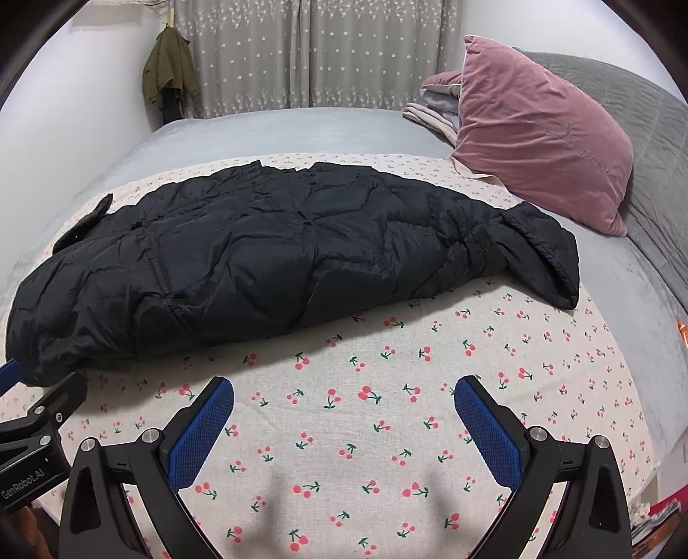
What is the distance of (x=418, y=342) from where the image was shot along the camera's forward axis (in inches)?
9.10

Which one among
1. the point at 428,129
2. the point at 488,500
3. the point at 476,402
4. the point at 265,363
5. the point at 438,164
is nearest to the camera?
the point at 476,402

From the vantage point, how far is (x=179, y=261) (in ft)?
0.646

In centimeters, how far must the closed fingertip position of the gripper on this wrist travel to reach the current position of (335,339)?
10.5

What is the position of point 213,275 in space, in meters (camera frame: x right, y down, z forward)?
(-0.103, -0.019, 0.192)

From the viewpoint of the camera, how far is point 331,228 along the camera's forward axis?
242 millimetres

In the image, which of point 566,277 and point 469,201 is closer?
point 566,277

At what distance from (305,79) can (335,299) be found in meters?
2.285

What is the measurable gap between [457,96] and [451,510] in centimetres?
103.6

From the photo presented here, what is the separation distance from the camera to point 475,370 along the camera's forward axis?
21.1 cm

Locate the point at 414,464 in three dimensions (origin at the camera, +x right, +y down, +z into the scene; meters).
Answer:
(0.052, 0.121, 0.161)

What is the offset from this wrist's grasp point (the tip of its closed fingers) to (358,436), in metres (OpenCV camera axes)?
(0.010, 0.065, 0.048)

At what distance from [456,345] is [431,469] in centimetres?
11.6

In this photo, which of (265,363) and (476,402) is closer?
(476,402)

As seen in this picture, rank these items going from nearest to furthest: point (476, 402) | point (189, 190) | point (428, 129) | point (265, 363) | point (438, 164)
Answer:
1. point (476, 402)
2. point (265, 363)
3. point (189, 190)
4. point (438, 164)
5. point (428, 129)

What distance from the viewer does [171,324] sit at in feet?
0.566

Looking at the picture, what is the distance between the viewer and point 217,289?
0.187 metres

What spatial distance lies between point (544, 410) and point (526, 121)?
574 millimetres

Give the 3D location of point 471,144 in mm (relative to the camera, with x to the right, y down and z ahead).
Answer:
(308, -374, 505)

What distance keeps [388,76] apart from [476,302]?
7.701 feet

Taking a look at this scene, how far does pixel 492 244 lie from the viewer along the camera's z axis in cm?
25.5

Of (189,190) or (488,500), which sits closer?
(488,500)

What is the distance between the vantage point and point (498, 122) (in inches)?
16.33

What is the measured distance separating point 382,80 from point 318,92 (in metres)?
0.555

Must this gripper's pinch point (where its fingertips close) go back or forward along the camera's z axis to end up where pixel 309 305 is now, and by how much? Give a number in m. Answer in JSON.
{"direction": "forward", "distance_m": 0.081}

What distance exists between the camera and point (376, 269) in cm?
22.4

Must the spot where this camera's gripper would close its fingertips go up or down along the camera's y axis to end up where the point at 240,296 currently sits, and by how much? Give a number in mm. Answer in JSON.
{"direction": "up", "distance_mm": 39}
